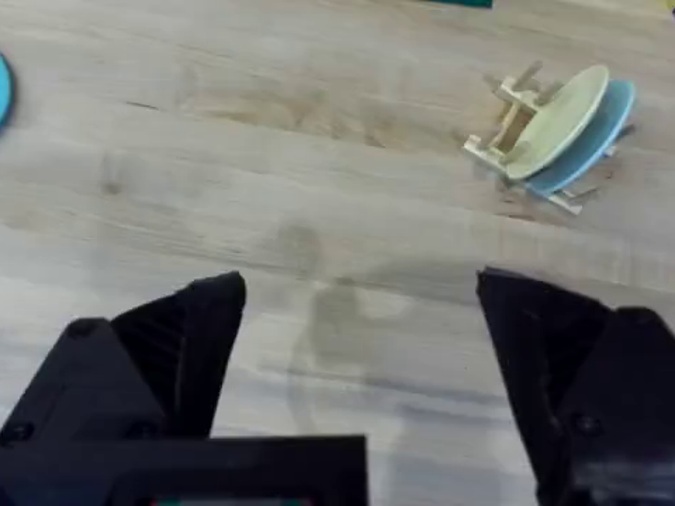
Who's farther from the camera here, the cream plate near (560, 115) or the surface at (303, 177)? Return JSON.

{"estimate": "surface at (303, 177)"}

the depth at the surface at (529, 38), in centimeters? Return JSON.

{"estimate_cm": 50.4}

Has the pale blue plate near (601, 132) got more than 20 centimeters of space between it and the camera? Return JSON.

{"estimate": true}

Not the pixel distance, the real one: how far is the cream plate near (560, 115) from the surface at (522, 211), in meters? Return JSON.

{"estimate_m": 0.102}

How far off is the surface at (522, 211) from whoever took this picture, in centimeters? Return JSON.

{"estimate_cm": 49.3}

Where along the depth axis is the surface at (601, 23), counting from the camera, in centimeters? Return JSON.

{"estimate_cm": 50.5}

